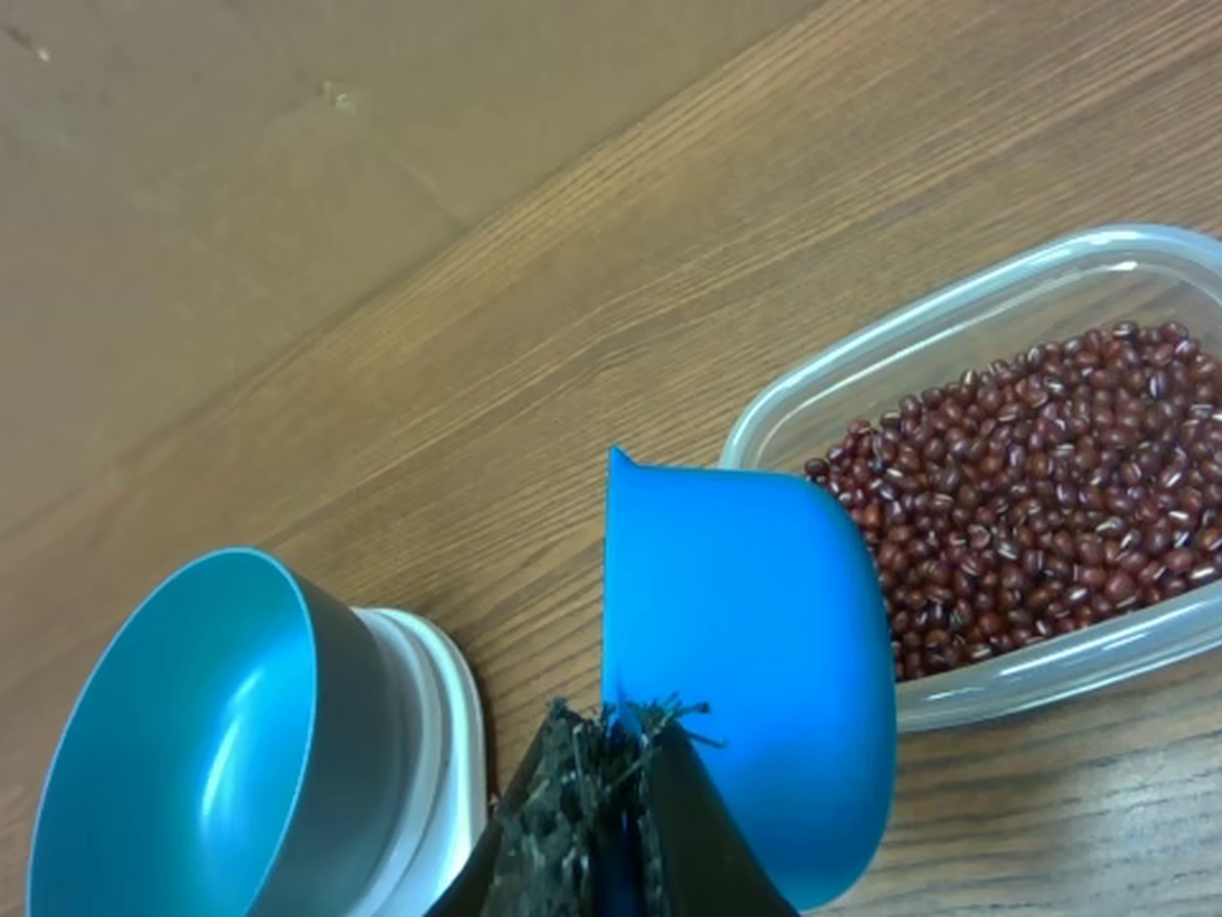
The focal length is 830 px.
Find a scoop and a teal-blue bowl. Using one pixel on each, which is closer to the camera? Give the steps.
Scoop: at (747, 635), depth ≈ 12.3 cm
Teal-blue bowl: at (225, 775), depth ≈ 37.5 cm
Compare the depths: 12.3 < 37.5
Closer to the camera: scoop
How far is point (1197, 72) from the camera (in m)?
0.316
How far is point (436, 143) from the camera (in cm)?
49.2
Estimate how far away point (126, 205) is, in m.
0.498
